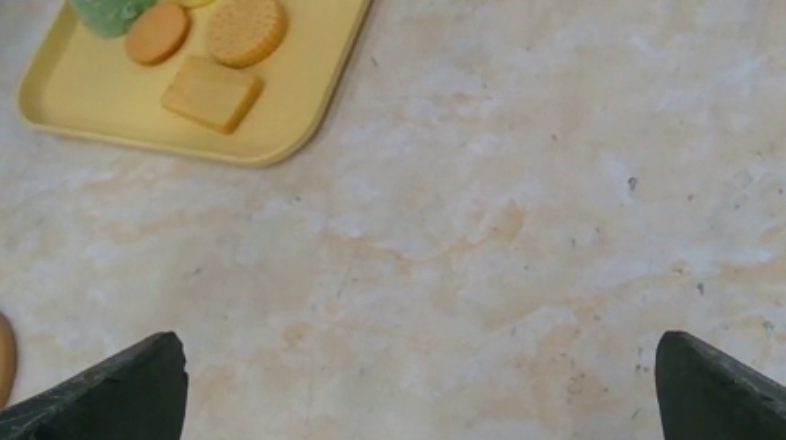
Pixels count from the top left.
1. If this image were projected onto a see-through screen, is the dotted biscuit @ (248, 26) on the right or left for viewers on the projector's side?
Left.
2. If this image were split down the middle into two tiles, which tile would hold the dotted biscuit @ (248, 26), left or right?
Left.
